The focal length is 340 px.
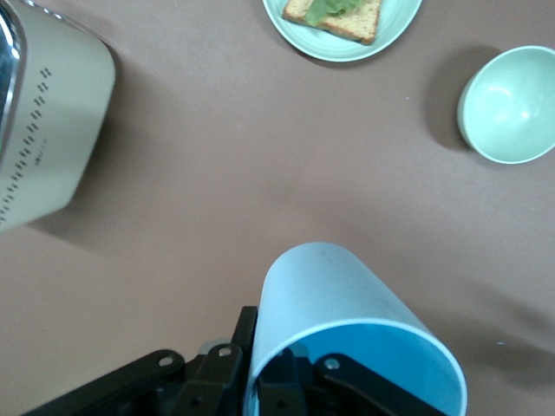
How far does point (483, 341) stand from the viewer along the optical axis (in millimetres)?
542

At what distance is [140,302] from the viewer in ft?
1.726

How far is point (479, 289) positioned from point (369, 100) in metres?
0.338

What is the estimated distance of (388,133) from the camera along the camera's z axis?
0.459 m

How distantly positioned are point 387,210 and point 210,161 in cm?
26.2

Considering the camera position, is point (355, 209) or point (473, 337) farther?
point (473, 337)

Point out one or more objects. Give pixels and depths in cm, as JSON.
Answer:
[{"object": "cup", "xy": [342, 295], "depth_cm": 12.0}]

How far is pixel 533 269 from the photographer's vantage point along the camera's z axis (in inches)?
20.09

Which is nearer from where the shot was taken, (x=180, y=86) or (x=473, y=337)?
(x=180, y=86)

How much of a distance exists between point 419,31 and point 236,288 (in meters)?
0.436

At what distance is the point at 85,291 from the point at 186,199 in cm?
22.4

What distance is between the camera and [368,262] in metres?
0.508

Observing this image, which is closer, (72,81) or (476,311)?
(72,81)

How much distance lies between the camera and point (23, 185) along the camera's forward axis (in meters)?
0.347

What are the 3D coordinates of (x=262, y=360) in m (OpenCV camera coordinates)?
(-0.006, 0.049, 0.112)

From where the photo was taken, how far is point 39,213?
407 millimetres

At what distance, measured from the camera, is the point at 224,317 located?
53.2cm

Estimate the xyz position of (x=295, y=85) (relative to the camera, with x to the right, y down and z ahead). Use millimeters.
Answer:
(20, -167, 443)
